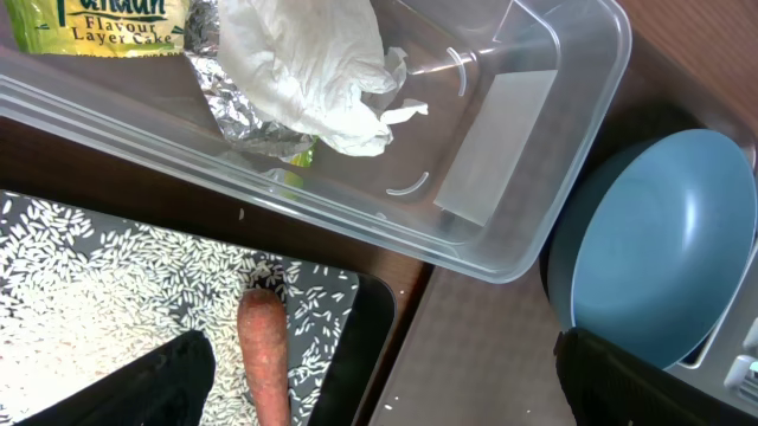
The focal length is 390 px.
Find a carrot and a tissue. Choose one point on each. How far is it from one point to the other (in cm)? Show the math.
Carrot: pixel (262, 315), depth ≈ 21.1 cm
Tissue: pixel (301, 52), depth ≈ 15.3 cm
Offset across the image ≈ 12.5 cm
Depth offset = 21.1 − 15.3 = 5.8 cm
Total distance = √(offset across the image² + depth offset²) = √(12.5² + 5.8²) = 13.8 cm
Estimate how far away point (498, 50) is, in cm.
23.0
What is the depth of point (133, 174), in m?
0.20
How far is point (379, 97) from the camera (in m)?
0.18
